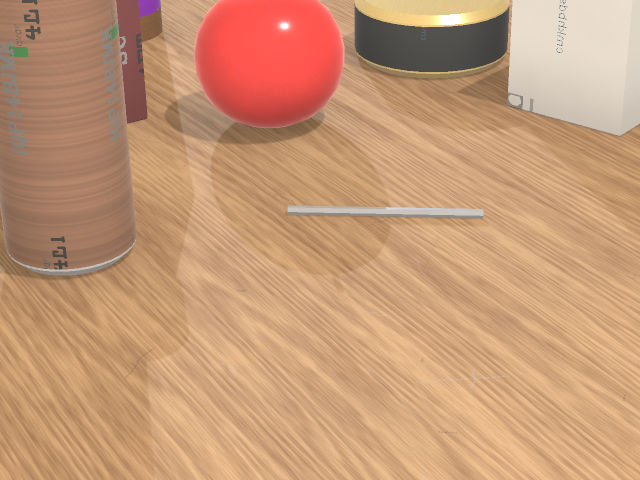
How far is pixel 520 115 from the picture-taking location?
0.683 m

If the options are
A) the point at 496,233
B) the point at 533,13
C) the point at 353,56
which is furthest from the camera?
the point at 353,56

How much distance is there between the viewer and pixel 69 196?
20.58 inches

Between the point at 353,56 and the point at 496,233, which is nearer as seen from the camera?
the point at 496,233

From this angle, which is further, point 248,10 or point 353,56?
point 353,56

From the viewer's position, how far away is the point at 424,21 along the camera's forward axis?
71.4 cm

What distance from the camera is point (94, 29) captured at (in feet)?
1.645

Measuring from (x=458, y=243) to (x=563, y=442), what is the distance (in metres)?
0.140

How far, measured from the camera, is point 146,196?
1.989ft

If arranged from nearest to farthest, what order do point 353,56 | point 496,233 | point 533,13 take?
point 496,233 < point 533,13 < point 353,56

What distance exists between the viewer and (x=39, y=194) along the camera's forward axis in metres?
0.522

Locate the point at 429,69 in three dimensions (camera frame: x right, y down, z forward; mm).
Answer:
(58, -91, 724)

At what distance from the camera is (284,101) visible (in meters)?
0.641

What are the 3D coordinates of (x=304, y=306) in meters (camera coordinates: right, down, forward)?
(-0.006, 0.025, 0.518)

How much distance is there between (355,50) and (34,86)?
0.291m

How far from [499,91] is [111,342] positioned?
0.975ft

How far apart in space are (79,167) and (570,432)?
20.9 cm

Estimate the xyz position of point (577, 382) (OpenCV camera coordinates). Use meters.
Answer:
(0.088, 0.049, 0.469)

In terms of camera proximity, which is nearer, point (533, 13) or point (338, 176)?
point (338, 176)

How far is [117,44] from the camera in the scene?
20.41 inches

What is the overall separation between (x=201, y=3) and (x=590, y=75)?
0.294 m

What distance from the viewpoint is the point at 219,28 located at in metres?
0.639

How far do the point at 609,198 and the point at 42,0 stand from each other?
0.260 m
